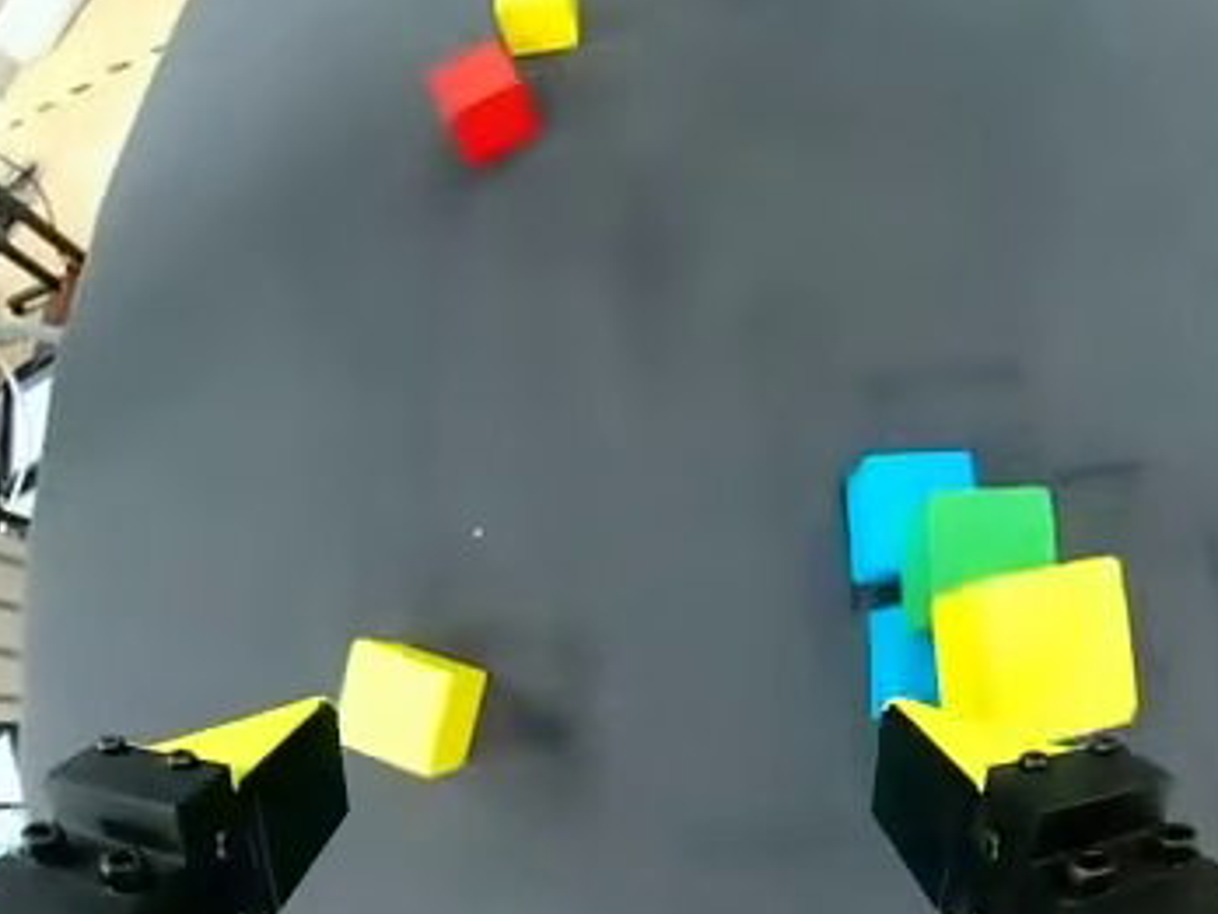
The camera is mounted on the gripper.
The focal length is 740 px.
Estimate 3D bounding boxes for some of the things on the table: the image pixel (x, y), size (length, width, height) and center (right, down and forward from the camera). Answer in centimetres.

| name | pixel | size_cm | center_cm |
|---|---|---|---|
| red cube | [481, 96] | [3.2, 3.1, 3.0] | [-4.7, -13.1, 25.5] |

